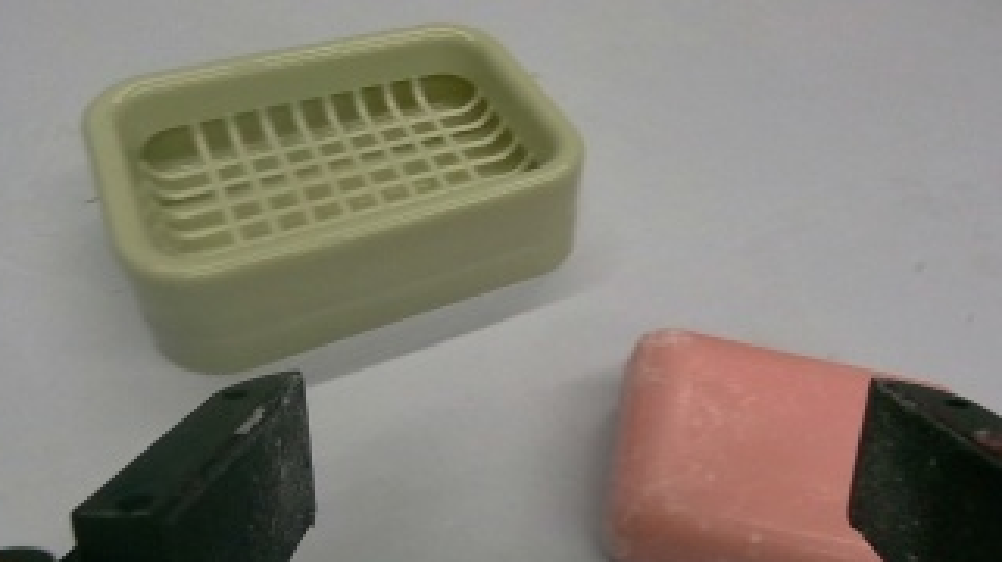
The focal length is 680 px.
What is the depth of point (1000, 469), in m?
0.068
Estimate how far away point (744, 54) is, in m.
0.284
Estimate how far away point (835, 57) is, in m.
0.289
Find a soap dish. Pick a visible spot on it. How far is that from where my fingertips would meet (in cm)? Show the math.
Where the fingertips would meet: at (573, 417), depth ≈ 11.4 cm
Soap dish: at (329, 185), depth ≈ 19.1 cm
Forward = object depth - fingertip depth = 19.1 - 11.4 = 7.7 cm
Right of the fingertips ≈ -6.2 cm
Down from the fingertips ≈ -6.0 cm
Distance = √(forward² + right² + down²) = √(7.7² + (-6.2)² + (-6.0)²) = 11.6 cm
